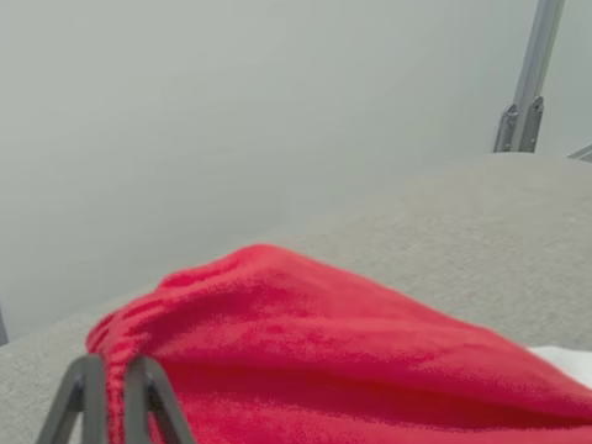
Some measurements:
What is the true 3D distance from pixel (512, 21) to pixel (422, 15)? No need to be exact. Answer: 24 cm
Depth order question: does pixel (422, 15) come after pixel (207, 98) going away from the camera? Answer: Yes
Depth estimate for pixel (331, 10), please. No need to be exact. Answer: 83 cm
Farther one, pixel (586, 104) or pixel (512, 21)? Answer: Pixel (586, 104)
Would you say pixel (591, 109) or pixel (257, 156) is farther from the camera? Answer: Pixel (591, 109)
